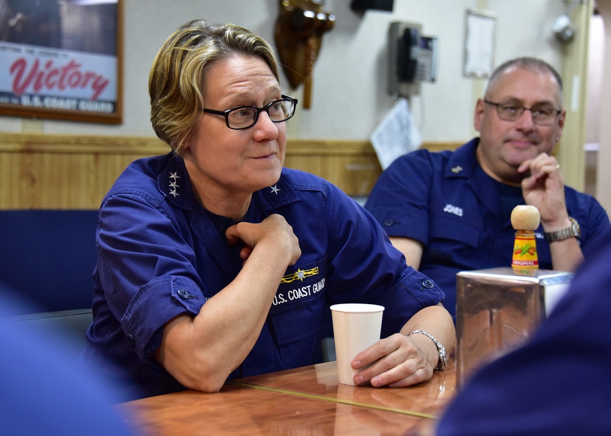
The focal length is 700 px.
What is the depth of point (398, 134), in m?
3.588
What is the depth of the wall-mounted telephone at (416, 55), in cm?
356.8
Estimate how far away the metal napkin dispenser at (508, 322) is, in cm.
89.7
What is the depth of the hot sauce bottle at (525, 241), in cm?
105.7
